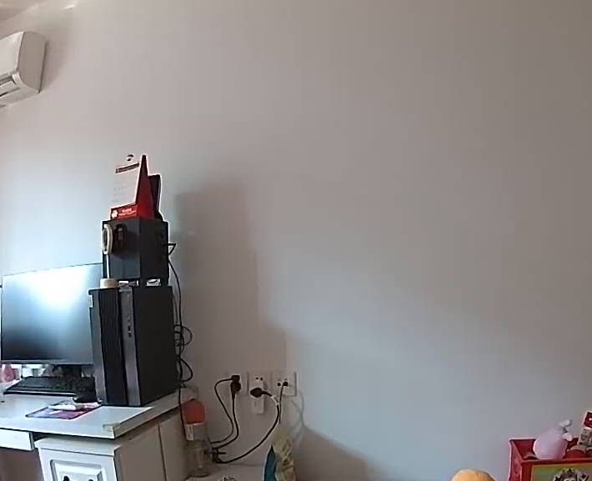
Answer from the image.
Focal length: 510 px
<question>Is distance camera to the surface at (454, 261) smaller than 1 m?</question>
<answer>No.</answer>
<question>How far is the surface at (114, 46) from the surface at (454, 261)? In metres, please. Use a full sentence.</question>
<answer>The direct distance between the surface at (114, 46) and the surface at (454, 261) works out to 1.65 m.</answer>
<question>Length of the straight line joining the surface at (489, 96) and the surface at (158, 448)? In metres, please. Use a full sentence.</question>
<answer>A straight line from the surface at (489, 96) to the surface at (158, 448) would be 1.59 m long.</answer>
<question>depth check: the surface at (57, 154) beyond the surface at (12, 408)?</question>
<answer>Yes.</answer>
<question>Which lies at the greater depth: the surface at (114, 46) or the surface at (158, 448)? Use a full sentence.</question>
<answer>Seen from the camera, of the surface at (114, 46) and the surface at (158, 448) the further one is the surface at (114, 46).</answer>
